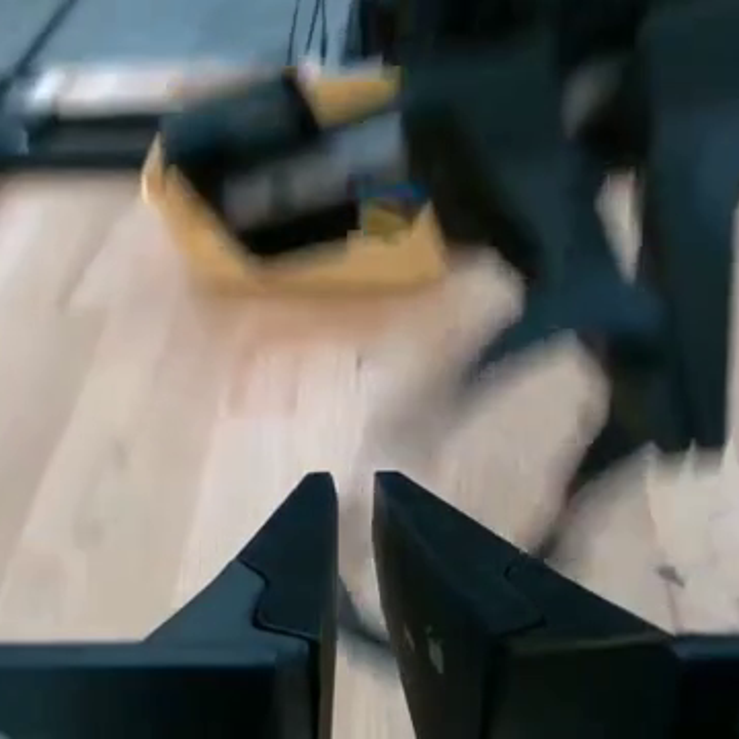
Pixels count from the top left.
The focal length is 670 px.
* **measured fingertip distance to the half-hidden yellow bin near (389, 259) (mm):** 320
